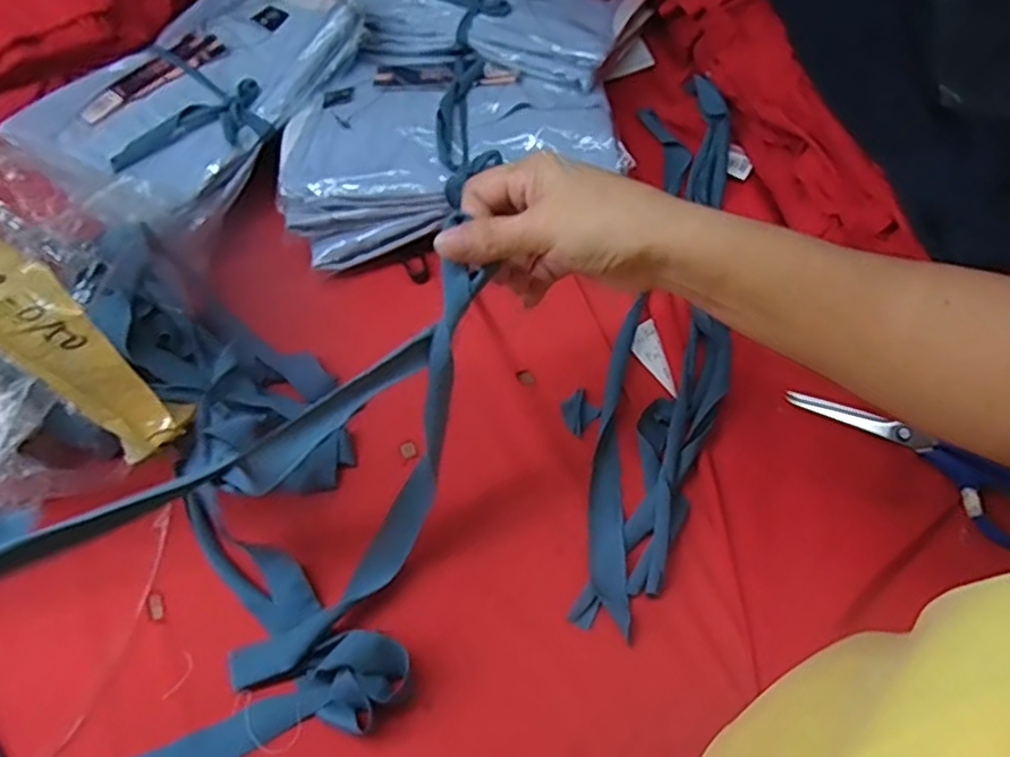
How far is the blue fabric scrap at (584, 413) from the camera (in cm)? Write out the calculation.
Endpoints: (562, 402), (586, 428)
Actual size ≈ 2.6 cm
Size in pixels = √((586 - 562)² + (428 - 402)²) = 35 px
Focal length ≈ 710 px
Distance = focal length · actual size / size in pixels = 710 · 2.6 / 35 = 52.7 cm
